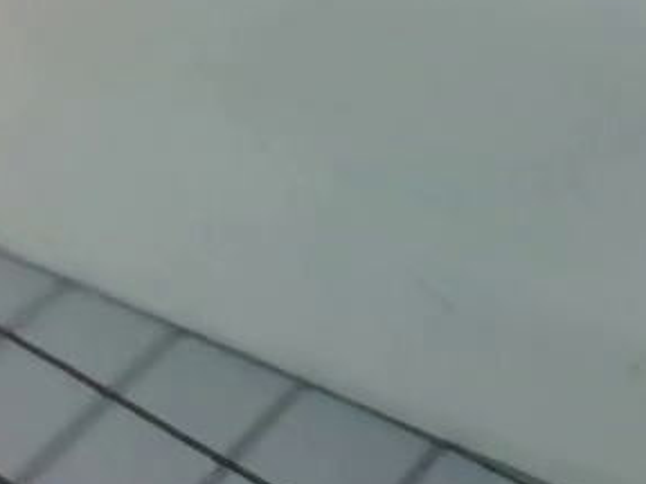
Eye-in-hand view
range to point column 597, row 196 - 0.262 m
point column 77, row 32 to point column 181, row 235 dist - 0.065 m
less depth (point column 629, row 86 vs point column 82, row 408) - Point column 629, row 86
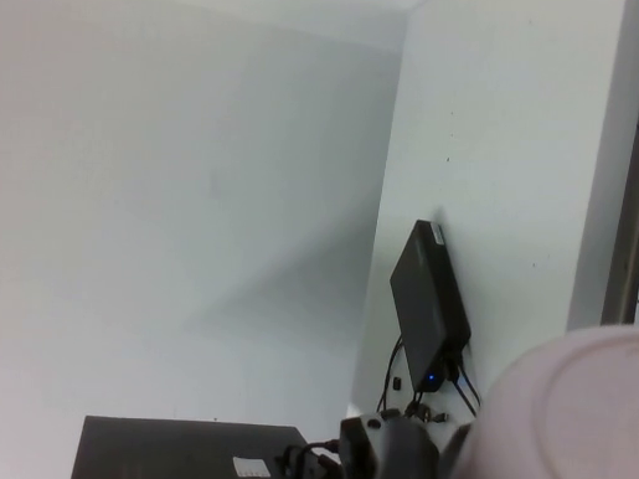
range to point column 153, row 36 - 1.213 m
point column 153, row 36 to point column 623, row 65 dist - 0.805 m
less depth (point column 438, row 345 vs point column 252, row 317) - Point column 438, row 345
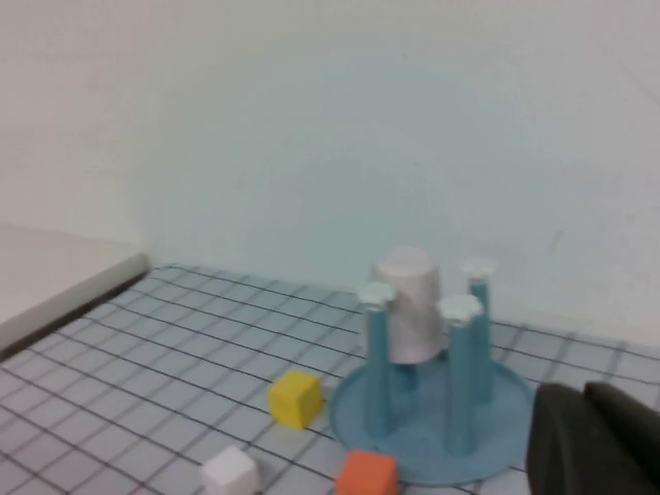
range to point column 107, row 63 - 0.735 m
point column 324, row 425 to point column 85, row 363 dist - 0.273 m
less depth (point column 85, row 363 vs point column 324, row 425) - Point column 324, row 425
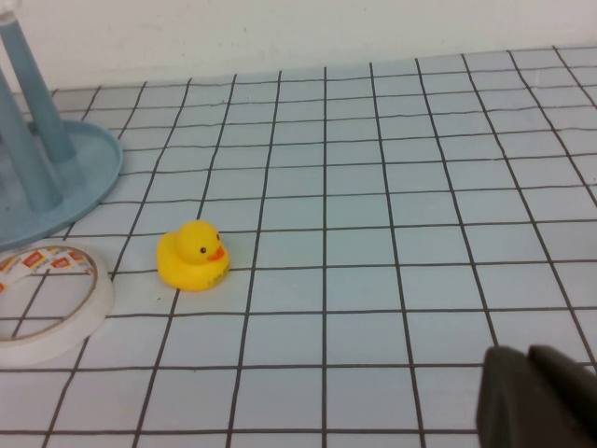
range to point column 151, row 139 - 0.472 m
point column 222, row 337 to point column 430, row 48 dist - 0.381 m
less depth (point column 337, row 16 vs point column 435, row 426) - Point column 435, row 426
